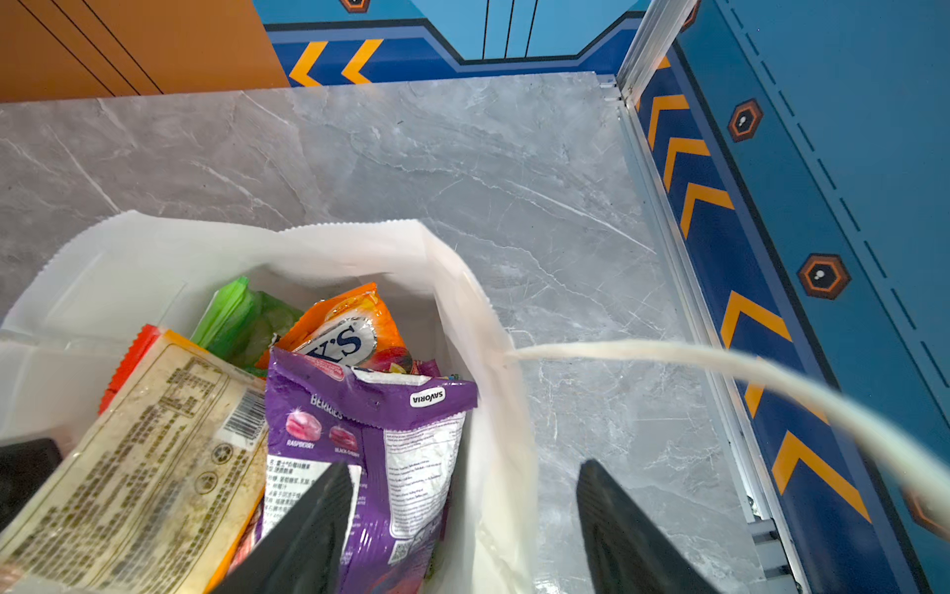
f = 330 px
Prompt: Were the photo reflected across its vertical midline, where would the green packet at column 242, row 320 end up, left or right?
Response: Right

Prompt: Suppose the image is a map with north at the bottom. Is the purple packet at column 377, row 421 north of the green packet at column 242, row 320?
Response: Yes

